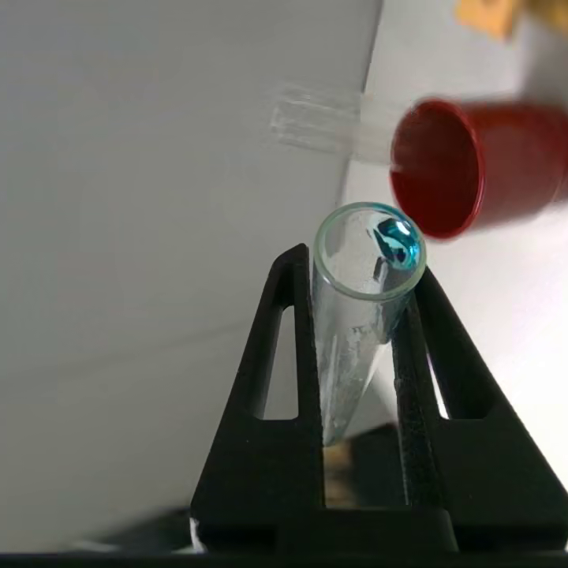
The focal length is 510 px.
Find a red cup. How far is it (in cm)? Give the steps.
Position in the image: (487, 156)
Edge pixels: (485, 226), (490, 102)
Size in pixels = √((490 − 485)² + (226 − 102)²) = 124 px
True size ≈ 6.8 cm
Depth = focal length × true size / size in pixels = 510 × 6.8 / 124 = 28.0 cm
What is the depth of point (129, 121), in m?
0.42
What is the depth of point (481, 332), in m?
0.41
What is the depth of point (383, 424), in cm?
59.7
